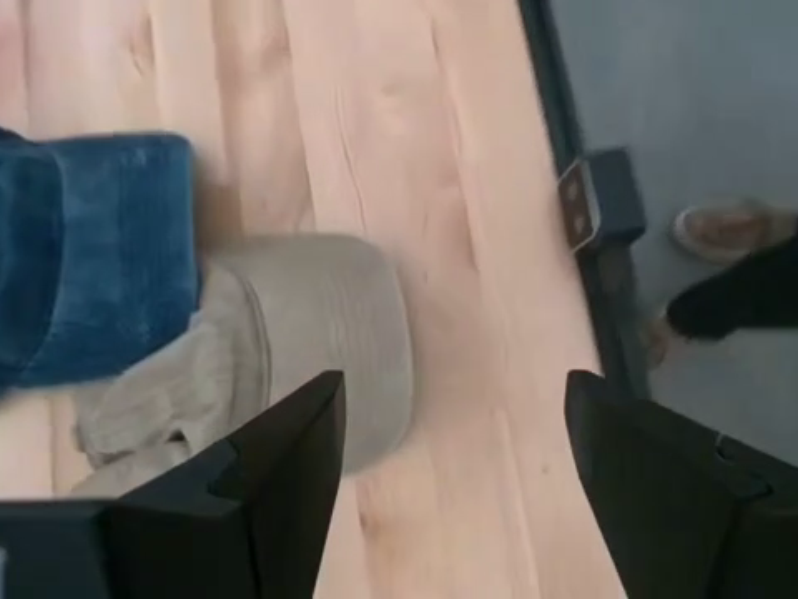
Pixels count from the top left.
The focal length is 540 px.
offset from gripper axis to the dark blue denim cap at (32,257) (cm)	left 22.5 and down 2.3
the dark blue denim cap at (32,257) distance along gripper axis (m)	0.196
